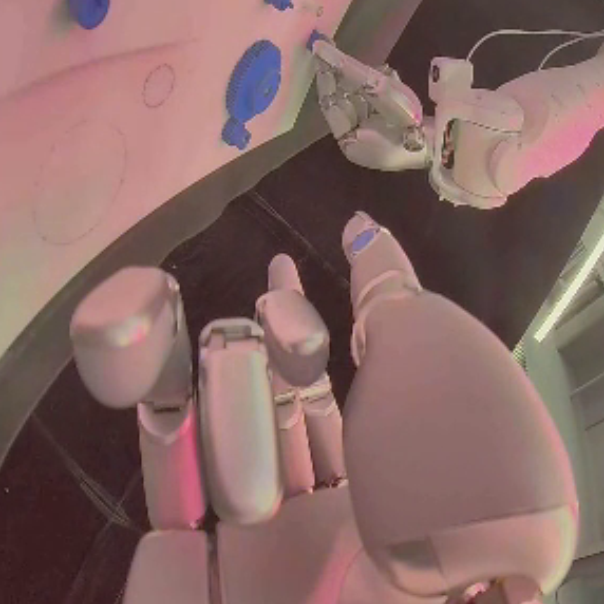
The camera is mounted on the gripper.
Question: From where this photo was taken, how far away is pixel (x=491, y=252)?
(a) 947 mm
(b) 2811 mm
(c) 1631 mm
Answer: a

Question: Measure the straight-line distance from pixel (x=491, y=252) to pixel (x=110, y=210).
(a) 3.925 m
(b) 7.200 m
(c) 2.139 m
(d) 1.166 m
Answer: d

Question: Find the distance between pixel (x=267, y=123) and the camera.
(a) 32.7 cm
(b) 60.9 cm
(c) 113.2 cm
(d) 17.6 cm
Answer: a

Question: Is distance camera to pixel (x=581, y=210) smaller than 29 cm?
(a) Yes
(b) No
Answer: b

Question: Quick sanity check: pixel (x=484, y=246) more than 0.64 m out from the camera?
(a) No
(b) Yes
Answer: b

